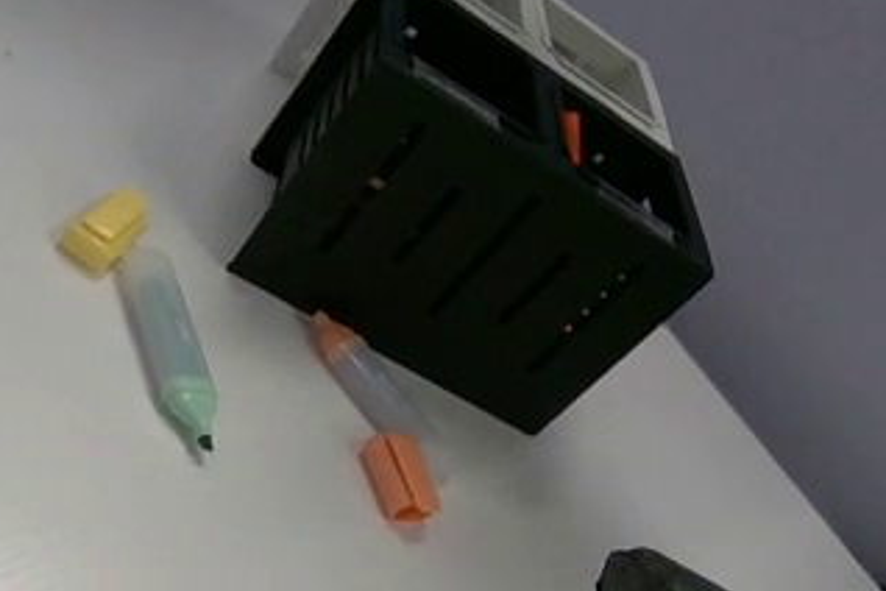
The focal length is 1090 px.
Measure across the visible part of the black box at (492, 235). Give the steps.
True size ~ 22.0 cm
Endpoints: (290, 101), (643, 336)
Size in the image = sqrt((643 - 290)**2 + (336 - 101)**2) = 424 px
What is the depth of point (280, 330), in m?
0.515
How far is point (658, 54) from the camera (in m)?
0.798
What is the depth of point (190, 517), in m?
0.412
